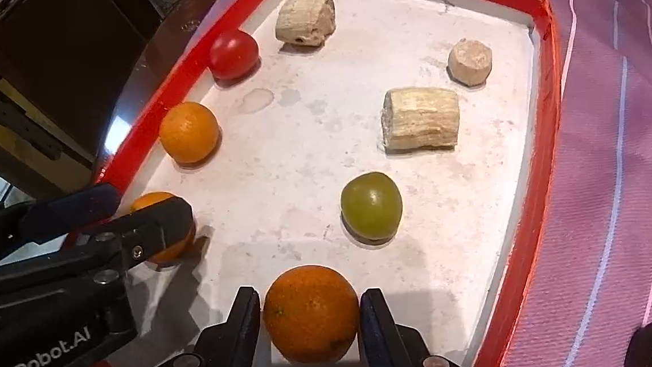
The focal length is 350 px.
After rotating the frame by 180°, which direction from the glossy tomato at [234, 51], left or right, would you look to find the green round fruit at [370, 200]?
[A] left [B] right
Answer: A
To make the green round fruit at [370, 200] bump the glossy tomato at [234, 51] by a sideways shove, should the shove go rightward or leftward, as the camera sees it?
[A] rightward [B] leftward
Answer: B
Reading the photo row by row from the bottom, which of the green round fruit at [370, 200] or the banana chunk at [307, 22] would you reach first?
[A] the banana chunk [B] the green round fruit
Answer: B
